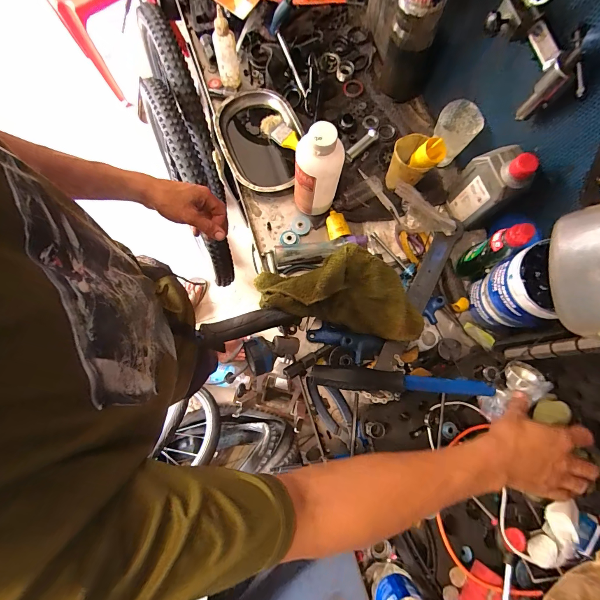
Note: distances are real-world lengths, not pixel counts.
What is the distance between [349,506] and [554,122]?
544mm

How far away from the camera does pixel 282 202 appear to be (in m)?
0.612

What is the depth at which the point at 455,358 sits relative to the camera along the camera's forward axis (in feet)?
1.776

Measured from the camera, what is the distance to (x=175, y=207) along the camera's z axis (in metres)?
0.469

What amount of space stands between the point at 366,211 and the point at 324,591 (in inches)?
32.01

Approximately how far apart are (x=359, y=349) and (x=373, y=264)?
5.63 inches

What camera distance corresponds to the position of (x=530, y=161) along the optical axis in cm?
42.7

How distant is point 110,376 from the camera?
0.865 feet

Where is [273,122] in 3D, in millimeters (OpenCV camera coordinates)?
(-51, -346, 622)

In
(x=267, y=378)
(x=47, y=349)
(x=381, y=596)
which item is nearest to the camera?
(x=47, y=349)

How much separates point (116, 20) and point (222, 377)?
1490 mm

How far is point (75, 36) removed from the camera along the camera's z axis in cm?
132.9

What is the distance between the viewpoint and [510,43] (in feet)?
1.400

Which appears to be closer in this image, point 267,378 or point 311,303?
point 311,303

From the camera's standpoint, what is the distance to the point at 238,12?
63.6 cm

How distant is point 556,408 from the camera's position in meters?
0.430

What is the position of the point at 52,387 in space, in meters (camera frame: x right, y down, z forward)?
(-0.155, 0.055, 0.199)

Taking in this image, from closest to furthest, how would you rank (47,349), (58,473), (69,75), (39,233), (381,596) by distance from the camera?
(58,473), (47,349), (39,233), (381,596), (69,75)

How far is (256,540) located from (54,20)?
2029 millimetres

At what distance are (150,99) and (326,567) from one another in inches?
48.80

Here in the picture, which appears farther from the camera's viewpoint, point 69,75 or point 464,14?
point 69,75

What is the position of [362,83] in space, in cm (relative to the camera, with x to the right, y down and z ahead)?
(12.9, -44.5, 65.5)

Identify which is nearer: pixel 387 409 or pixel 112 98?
pixel 387 409
